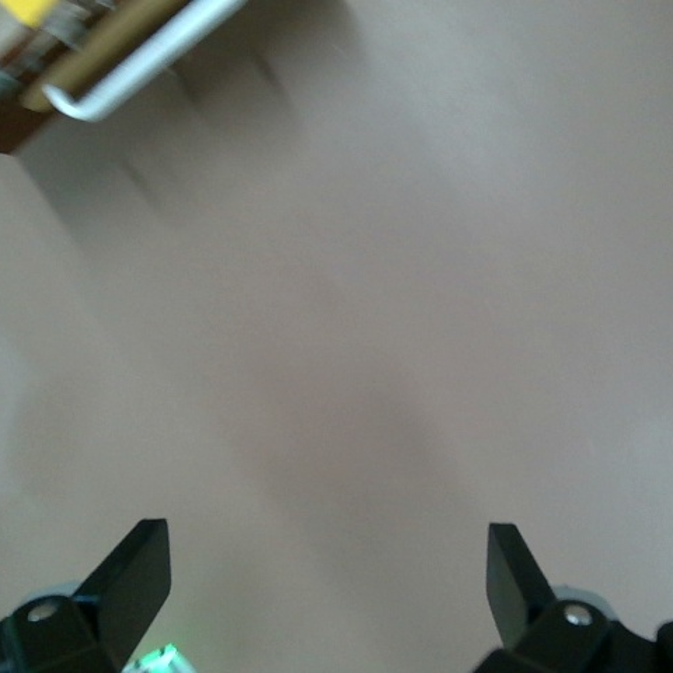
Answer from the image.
**how far is the hand from the drawer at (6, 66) at the finger tips
(Unit: centimeters)**
about 38.7 centimetres

**Check the wrist cam and decide if the hand goes up or down to aim at the white handle at (171, 49).**
up

**How far away along the pointing direction is the white handle at (171, 49) from the gripper fingertips? (Unit: centimeters)**
about 25.1 centimetres

